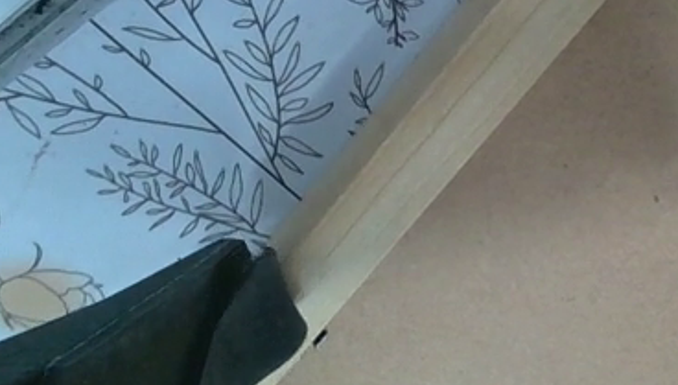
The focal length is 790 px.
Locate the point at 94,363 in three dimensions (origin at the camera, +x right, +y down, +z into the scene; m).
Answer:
(-0.026, 0.019, 0.095)

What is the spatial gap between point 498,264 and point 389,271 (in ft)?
0.076

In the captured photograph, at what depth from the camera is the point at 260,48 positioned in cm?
14.7

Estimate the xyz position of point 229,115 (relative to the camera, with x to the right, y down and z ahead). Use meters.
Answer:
(-0.019, -0.015, 0.153)

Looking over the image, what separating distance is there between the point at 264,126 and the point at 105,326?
0.059 metres

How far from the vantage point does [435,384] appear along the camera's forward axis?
0.185 metres

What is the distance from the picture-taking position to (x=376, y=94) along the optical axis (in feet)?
0.501

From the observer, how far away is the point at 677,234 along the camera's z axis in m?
0.166

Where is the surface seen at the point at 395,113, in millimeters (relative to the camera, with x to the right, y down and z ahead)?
(10, -14, 142)

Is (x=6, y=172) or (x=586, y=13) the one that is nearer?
(x=586, y=13)

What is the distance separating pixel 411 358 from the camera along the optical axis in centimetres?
18.0

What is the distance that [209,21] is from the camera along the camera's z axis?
144 mm

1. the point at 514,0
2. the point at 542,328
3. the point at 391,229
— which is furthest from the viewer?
the point at 542,328

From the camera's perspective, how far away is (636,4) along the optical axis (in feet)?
0.463

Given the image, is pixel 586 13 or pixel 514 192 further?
pixel 514 192

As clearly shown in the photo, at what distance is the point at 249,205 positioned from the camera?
6.39 inches

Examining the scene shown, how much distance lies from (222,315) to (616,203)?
0.082 meters

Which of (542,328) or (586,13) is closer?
(586,13)

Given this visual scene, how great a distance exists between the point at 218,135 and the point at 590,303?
0.089m

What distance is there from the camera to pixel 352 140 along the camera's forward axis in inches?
6.03

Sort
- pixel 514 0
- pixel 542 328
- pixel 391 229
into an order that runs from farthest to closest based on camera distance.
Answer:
pixel 542 328
pixel 391 229
pixel 514 0

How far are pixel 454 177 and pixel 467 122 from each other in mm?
21
